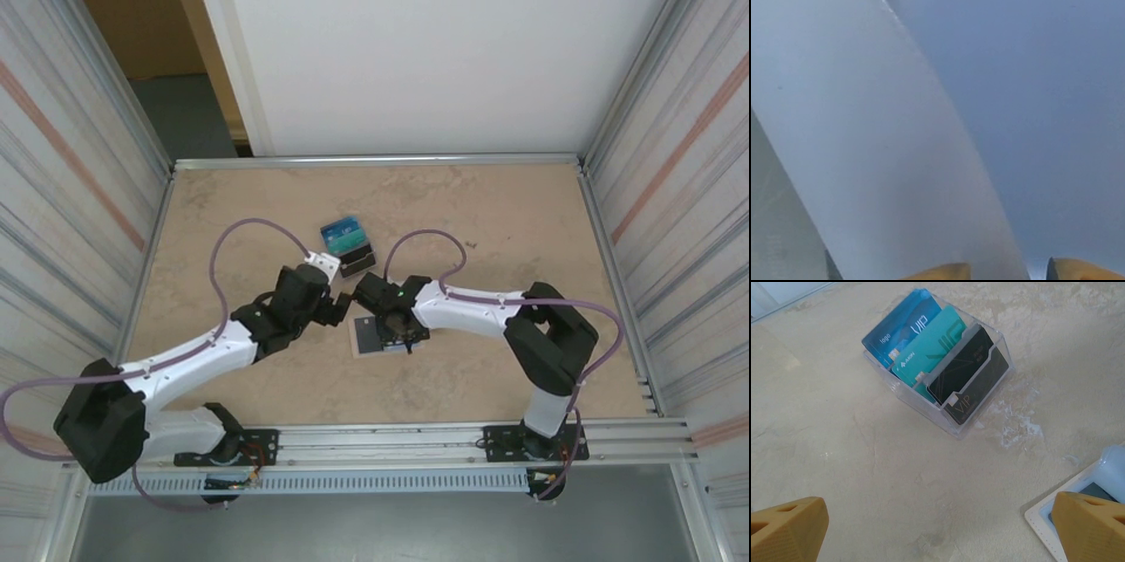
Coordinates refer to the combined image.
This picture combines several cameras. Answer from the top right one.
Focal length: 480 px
Q: Guess how far the card holder at column 1042, row 55 is from the lens. Roughly is fine.
A: ~10 cm
Q: Checking: how far is the surface at column 836, row 133 from my camera right now? Roughly is fine.
A: ~11 cm
Q: Measure the straight-line distance from the surface at column 882, row 120 to the card holder at column 1042, row 55. Roughly is fine.
A: ~4 cm
Q: Determine whether the surface at column 1081, row 170 is positioned at a distance of less than 6 cm from the camera.
A: no
Q: Let me know the depth of the surface at column 972, row 58. Roughly is fine.
A: ~10 cm
